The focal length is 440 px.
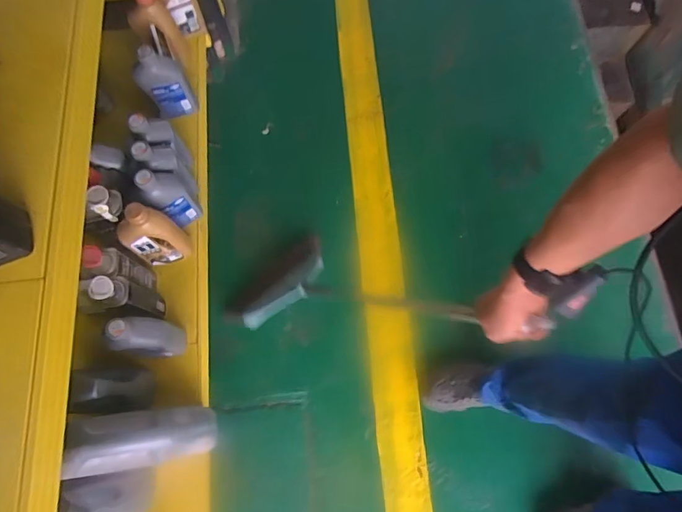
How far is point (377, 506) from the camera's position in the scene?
3.714ft

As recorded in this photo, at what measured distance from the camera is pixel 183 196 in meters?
1.00

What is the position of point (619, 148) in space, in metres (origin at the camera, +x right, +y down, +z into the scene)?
(0.246, -0.095, 0.391)

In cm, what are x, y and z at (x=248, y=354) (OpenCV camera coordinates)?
(-24.5, 26.0, 116.6)

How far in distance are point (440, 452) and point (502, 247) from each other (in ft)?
2.12

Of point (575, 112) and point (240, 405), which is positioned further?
point (575, 112)

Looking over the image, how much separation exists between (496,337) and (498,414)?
0.62m

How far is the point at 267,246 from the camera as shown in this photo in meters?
1.36

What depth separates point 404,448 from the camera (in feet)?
3.75

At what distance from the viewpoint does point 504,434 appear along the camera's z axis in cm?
111.1

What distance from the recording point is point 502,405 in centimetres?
107.3

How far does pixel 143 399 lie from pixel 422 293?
82.6 centimetres

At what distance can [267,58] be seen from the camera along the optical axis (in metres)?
1.67

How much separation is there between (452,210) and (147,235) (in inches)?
35.98

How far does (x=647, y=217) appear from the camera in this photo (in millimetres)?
419

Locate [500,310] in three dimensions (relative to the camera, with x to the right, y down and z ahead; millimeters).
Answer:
(213, 73, 590)

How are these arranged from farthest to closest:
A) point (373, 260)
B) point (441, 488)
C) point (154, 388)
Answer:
point (373, 260)
point (441, 488)
point (154, 388)

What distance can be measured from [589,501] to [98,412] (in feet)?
3.64

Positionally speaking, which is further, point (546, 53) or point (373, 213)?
point (546, 53)

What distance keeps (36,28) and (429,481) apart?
124.9 cm

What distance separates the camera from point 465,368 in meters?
1.14

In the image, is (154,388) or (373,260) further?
(373,260)

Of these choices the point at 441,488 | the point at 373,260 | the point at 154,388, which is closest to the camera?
the point at 154,388
